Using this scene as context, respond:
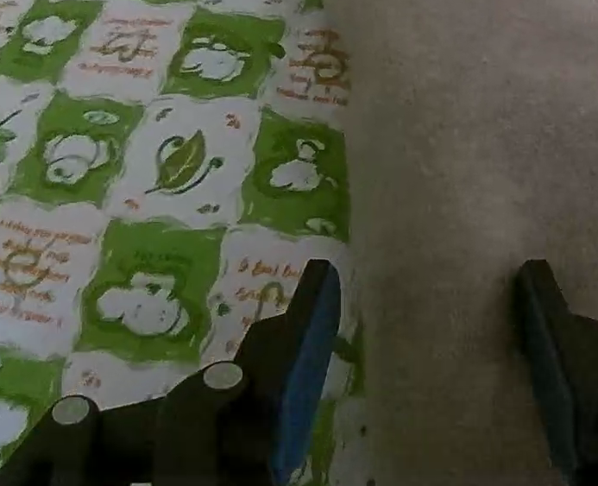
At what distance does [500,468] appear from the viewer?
96mm

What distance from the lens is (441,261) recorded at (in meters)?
0.11

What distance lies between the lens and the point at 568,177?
0.12 metres

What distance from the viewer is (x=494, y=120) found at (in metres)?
0.12

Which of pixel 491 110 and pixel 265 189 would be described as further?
pixel 265 189

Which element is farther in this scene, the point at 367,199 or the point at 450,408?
the point at 367,199

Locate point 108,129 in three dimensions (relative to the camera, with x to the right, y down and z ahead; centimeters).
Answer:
(-7.0, -3.7, 18.1)

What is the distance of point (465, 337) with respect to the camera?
4.20 inches

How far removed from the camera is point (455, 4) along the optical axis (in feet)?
0.46

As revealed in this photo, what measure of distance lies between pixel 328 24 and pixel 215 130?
0.217 feet

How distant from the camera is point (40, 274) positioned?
0.521ft

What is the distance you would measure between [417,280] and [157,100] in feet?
0.40

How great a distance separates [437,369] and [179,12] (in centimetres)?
17.0

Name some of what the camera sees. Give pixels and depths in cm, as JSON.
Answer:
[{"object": "beige fleece garment", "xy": [566, 179], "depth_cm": 11.7}, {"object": "green checked bedspread", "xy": [91, 110], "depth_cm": 18.4}]

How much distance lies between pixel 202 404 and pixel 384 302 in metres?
0.05

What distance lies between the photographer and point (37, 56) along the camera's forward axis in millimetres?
191

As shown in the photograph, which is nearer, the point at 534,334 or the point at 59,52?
the point at 534,334

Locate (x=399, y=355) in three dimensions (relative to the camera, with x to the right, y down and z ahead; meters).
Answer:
(0.021, 0.024, 0.113)
